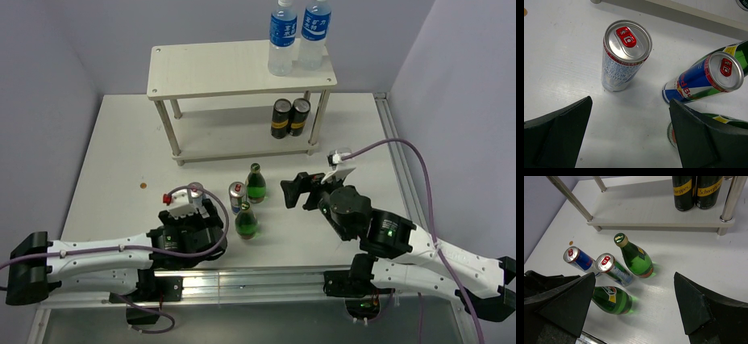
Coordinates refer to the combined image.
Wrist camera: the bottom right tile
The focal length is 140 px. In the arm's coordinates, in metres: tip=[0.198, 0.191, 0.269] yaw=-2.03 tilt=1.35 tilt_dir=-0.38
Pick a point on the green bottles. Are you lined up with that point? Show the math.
Green bottles: at (611, 299)
Where the gripper would land if it went straight down: (671, 307)
Gap right in the image ≈ -0.112 m
Gap up in the image ≈ 0.007 m
Image right, in the arm's axes = (cos(yaw), sin(yaw)) = (cos(-2.03), sin(-2.03)) = (-0.443, -0.896)
Image up, in the arm's axes = (-sin(yaw), cos(yaw)) = (0.896, -0.443)
Move = gap right × image right + gap up × image up = -0.112 × (-0.443, -0.896) + 0.007 × (0.896, -0.443) = (0.056, 0.097) m
New position = tip + move = (0.198, 0.191) + (0.056, 0.097) = (0.254, 0.288) m
Length of the move = √(0.056² + 0.097²) = 0.112 m
Lined up (within 0.02 m)? 0.112 ≥ 0.02, so no
